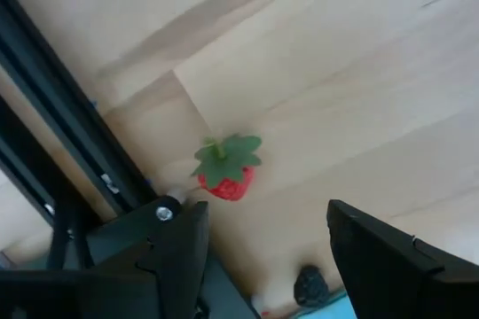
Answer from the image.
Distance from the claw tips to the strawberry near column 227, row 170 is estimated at 5 centimetres.
